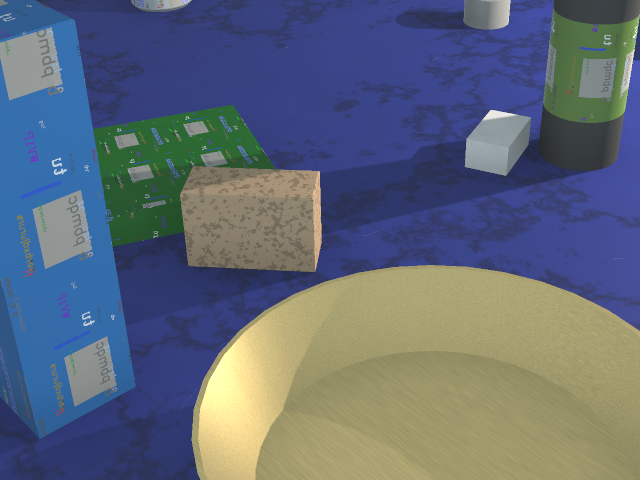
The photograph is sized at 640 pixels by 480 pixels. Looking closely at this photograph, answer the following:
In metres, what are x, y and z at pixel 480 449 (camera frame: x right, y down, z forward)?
(0.081, 0.106, 0.507)

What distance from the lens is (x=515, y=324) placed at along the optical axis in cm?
56.0

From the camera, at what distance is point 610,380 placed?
20.59 inches

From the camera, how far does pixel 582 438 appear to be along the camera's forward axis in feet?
1.68

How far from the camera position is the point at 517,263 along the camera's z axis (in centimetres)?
65.1

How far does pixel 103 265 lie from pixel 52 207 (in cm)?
4.8

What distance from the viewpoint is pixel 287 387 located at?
540 mm

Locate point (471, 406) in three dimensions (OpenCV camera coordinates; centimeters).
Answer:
(8.1, 8.9, 53.3)

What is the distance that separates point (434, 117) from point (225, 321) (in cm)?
31.0

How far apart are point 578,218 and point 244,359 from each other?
0.951 feet

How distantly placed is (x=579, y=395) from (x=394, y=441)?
105 millimetres

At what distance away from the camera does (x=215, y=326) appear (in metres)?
0.60

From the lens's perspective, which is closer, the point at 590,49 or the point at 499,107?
the point at 590,49

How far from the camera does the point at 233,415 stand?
501 millimetres

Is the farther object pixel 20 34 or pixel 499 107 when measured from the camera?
pixel 499 107

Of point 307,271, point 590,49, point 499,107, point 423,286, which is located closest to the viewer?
point 423,286

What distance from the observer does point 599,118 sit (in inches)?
28.59
